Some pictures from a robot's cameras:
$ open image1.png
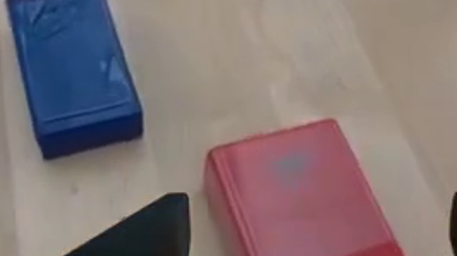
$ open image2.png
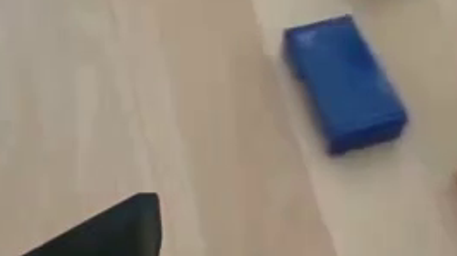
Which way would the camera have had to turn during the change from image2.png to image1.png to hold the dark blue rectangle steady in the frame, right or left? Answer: left
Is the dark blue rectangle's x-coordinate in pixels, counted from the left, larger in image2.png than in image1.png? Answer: yes
